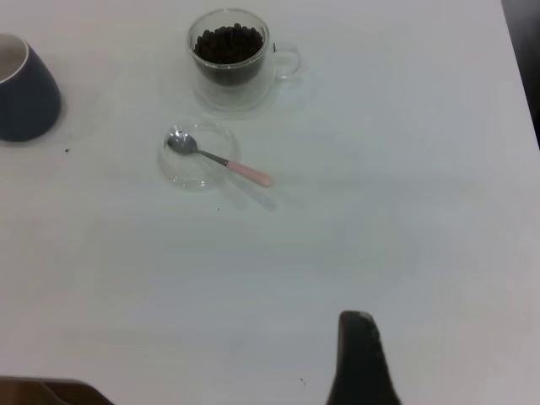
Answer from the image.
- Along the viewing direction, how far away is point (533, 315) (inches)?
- approximately 18.2 inches
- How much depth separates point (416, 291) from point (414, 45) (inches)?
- approximately 5.7 inches
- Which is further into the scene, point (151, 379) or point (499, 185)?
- point (499, 185)
